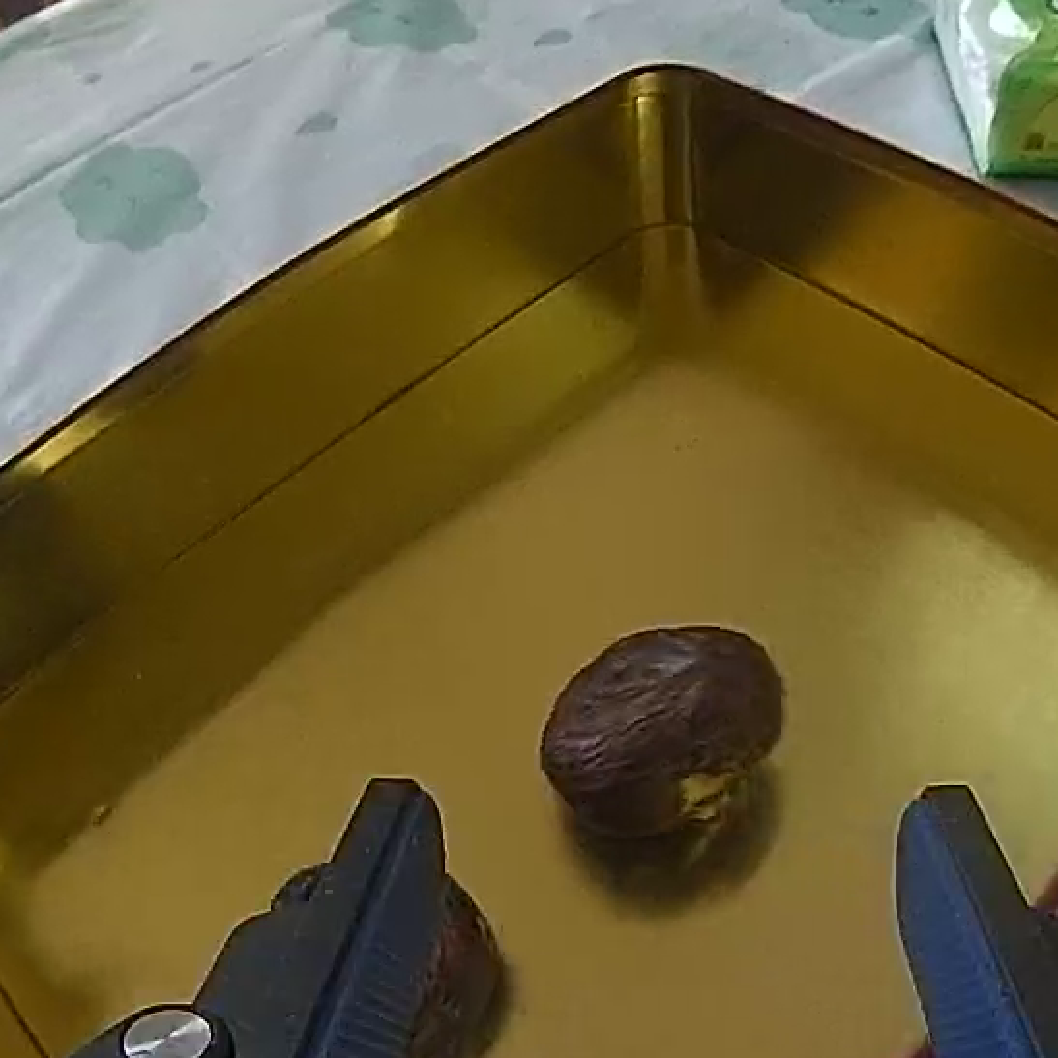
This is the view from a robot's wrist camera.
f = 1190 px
Operator: How wide is the dark fruit at (x=652, y=741), so I know how far to open the claw?
A: 19 millimeters B: 81 millimeters C: 39 millimeters D: 168 millimeters
Robot: C: 39 millimeters
Operator: Which of the tray at (x=683, y=356) and the dark fruit at (x=652, y=741) is at the greater distance from the camera?
A: the dark fruit B: the tray
Robot: B: the tray
Operator: Tell me how far it is between the dark fruit at (x=652, y=741) and the tray at (x=683, y=356).
A: 116 millimeters B: 165 millimeters
Robot: A: 116 millimeters
